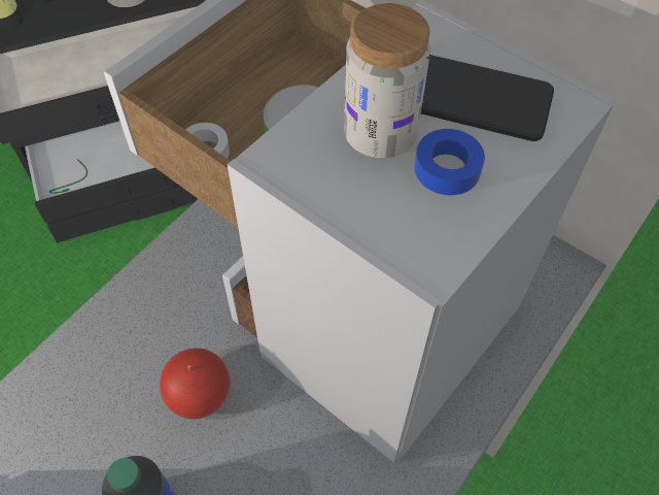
**I'm trying to tell which is farther from the camera, the jar at pixel x=385, y=78 or the bottle at pixel x=135, y=477.**
bottle

**So how far away from us is the phone at pixel x=487, y=98 in this picture, in cm? Digits only.**
64.8

**How far off is pixel x=337, y=198 from whoever took this picture, in cm? Digits only.**
59.7

**Which is nearer to the camera, would you say: pixel x=305, y=374 or pixel x=124, y=480?**
pixel x=124, y=480

**i need the depth for pixel x=139, y=481
[cm] Digits only.**
72.7

